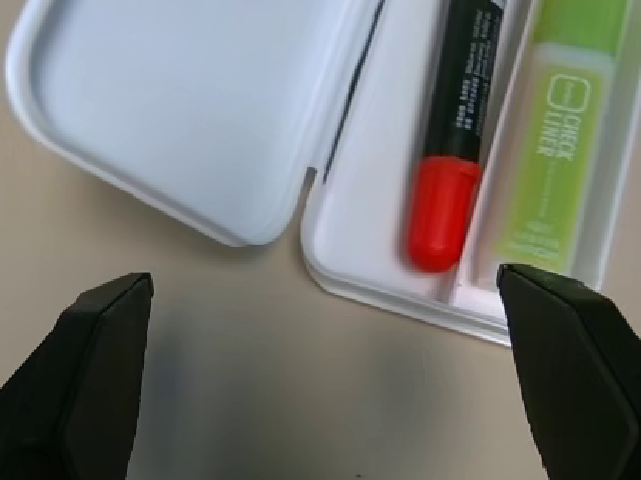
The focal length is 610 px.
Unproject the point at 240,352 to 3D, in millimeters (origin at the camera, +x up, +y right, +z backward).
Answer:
(-34, -24, -182)

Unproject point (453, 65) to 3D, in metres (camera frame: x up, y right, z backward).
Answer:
(0.054, 0.041, -0.194)

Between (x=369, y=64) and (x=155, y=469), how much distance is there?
14.5 cm

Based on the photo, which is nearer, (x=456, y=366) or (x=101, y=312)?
(x=101, y=312)

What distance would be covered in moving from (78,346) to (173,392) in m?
0.10

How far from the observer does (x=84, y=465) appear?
0.256 feet

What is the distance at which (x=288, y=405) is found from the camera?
17.7 cm

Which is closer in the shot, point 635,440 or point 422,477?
point 635,440

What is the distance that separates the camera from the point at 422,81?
20.5 cm

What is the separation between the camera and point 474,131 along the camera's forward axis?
188mm

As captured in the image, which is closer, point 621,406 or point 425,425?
point 621,406

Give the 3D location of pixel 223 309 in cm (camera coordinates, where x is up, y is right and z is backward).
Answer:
(-2.1, -3.0, -18.6)

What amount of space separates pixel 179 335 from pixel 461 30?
0.424 ft

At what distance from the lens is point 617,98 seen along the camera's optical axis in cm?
19.3

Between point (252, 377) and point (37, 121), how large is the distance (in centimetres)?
9.3

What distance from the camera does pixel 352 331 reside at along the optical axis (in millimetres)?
183

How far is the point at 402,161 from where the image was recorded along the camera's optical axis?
7.73 inches

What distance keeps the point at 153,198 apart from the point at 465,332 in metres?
0.10

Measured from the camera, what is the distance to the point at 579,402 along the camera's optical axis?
93 mm

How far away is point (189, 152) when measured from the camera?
0.525ft

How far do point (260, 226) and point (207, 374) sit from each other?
4.7cm
